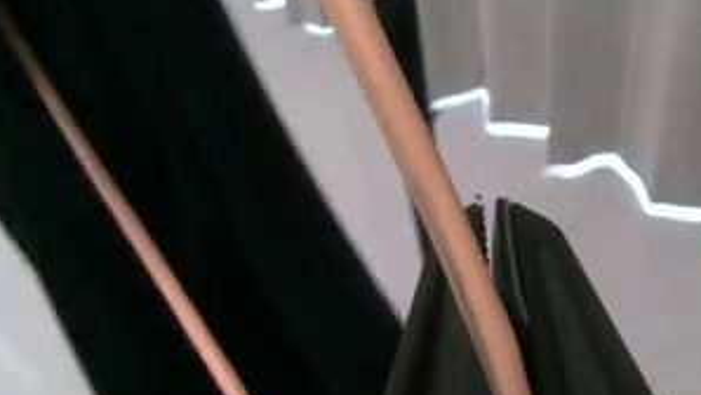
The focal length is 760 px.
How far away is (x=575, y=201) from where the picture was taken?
1500mm

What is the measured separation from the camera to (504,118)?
167.9cm

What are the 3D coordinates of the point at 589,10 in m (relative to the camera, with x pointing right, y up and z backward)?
(0.430, 0.335, -1.347)

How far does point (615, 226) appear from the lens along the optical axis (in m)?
1.439

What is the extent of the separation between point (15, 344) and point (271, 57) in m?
0.941

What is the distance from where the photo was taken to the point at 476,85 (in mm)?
1728

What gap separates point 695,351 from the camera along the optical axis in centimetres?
122.0

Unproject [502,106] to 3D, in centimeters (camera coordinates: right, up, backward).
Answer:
(33.7, 19.8, -166.0)

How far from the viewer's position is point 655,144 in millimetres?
1392

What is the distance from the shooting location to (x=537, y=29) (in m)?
1.472

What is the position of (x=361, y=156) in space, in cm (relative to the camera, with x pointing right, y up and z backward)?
(2.9, 9.0, -171.2)

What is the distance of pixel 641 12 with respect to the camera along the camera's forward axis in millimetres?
1295

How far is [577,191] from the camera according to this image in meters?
1.521
